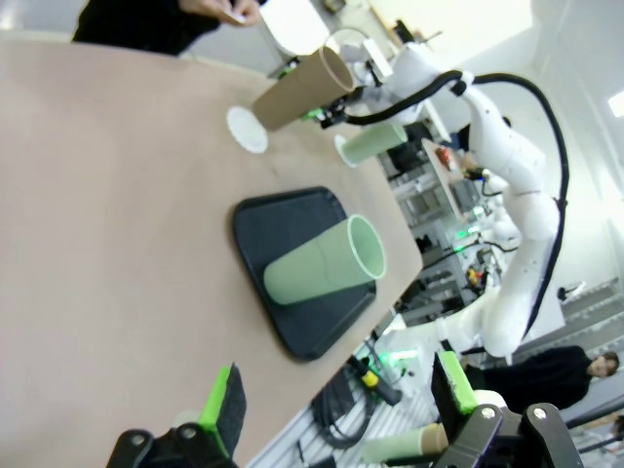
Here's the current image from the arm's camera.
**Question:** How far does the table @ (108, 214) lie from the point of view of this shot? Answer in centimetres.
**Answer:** The camera is 34.9 cm from the table @ (108, 214).

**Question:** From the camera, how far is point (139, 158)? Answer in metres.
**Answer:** Estimated at 0.409 m.

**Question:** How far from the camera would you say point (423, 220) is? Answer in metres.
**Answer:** 2.454 m, roughly.

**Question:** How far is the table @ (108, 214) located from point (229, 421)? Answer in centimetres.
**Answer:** They're about 32.6 cm apart.

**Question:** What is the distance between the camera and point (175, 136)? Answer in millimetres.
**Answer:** 472 mm or so.

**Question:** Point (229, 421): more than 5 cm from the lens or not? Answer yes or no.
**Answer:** yes

